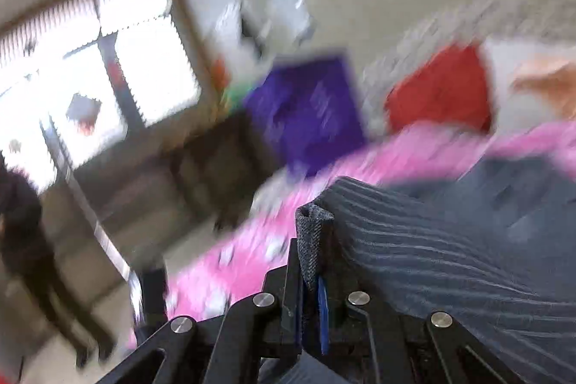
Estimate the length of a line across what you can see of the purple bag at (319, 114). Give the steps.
True size ~ 28.4 cm
Endpoints: (260, 130), (355, 105)
Apparent size = sqrt((355 - 260)**2 + (130 - 105)**2) = 98 px
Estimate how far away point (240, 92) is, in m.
1.987
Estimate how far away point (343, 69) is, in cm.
69.0
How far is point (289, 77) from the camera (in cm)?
67.9
